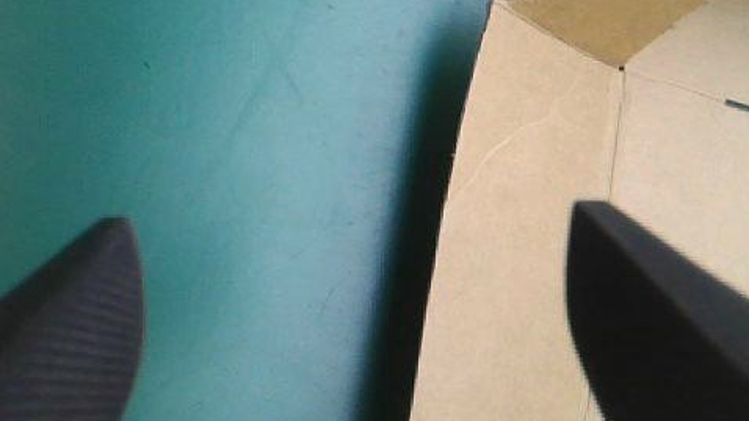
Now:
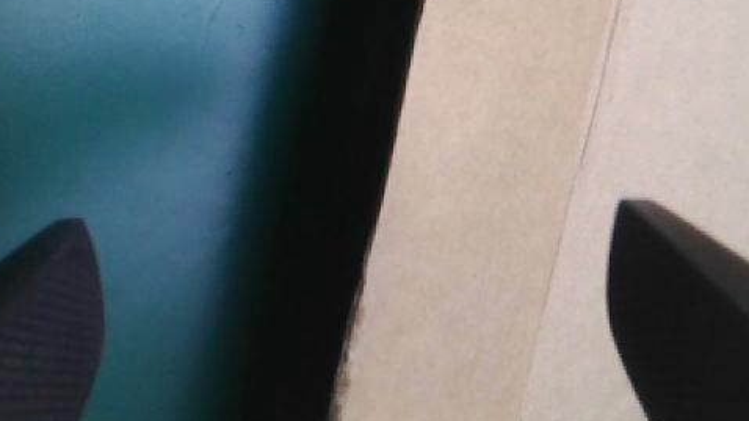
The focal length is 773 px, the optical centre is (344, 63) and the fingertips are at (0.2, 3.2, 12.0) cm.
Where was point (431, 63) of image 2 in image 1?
[438, 330]
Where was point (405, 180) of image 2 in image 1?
[424, 402]
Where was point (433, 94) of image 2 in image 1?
[441, 349]
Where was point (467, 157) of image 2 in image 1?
[473, 391]
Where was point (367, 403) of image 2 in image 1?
out of view
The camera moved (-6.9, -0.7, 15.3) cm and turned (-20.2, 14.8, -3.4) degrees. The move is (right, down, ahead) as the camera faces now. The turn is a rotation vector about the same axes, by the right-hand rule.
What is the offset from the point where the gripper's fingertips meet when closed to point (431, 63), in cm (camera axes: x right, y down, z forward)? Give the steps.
Match in image 1: (438, 330)
Lens distortion: small
With the camera's turn undone = (438, 330) rotated by (20.2, -14.8, 3.4) degrees = (228, 46)
Shift in x = 228 - 431 = -203 px
Pixels from centre = 228 - 344 = -116 px
Depth = (focal length * move right - pixels from centre * move ahead) / shift = (773 * (-6.9) - (-116) * 15.3) / (-203) = (-5333.7 - (-1774.8)) / (-203) = -3558.9 / (-203) = 17.5 cm
Right of the camera = (x - centre x) * depth / focal length = (431 - 344) * 17.5 / 773 = 2.0 cm
Down from the camera = (y - centre y) * depth / focal length = (63 - 63) * 17.5 / 773 = 0.0 cm
From the fingertips = (right, down, depth) - fingertips = (2.0, 0.0, 17.5) - (0.2, 3.2, 12.0) = (1.8, -3.2, 5.5) cm
Between the fingers? no
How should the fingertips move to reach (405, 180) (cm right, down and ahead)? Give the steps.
Match in image 1: (424, 402)
Lens distortion: small
With the camera's turn undone = (424, 402) rotated by (20.2, -14.8, 3.4) degrees = (212, 108)
Shift in x = 212 - 405 = -193 px
Pixels from centre = 212 - 344 = -132 px
Depth = (focal length * move right - pixels from centre * move ahead) / shift = (773 * (-6.9) - (-132) * 15.3) / (-193) = (-5333.7 - (-2019.6)) / (-193) = -3314.1 / (-193) = 17.2 cm
Right of the camera = (x - centre x) * depth / focal length = (405 - 344) * 17.2 / 773 = 1.4 cm
Down from the camera = (y - centre y) * depth / focal length = (180 - 63) * 17.2 / 773 = 2.6 cm
From the fingertips = (right, down, depth) - fingertips = (1.4, 2.6, 17.2) - (0.2, 3.2, 12.0) = (1.2, -0.6, 5.2) cm
Between the fingers? no
